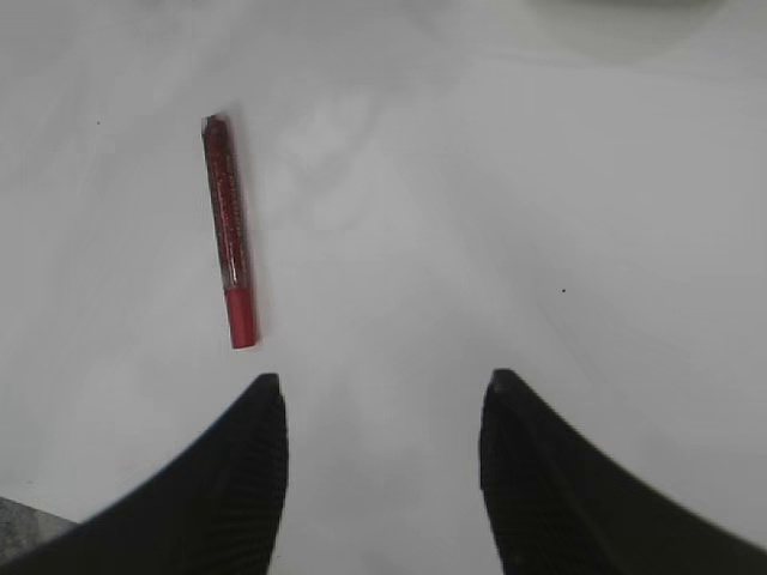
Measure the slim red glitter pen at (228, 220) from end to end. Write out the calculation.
Physical size ≈ 12.7 cm
Endpoints: (214, 116), (246, 346)
Size in pixels = √((246 − 214)² + (346 − 116)²) = 232 px
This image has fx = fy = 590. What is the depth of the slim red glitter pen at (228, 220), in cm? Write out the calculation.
Distance from the camera = focal length × physical size ÷ size in pixels = 590 × 12.7 ÷ 232 = 32.3 cm
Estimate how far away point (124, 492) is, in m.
0.35
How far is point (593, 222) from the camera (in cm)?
29.5
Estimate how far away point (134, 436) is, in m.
0.34
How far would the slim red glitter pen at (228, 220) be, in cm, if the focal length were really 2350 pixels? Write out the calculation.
Distance from the camera = focal length × physical size ÷ size in pixels = 2350 × 12.7 ÷ 232 = 128.6 cm
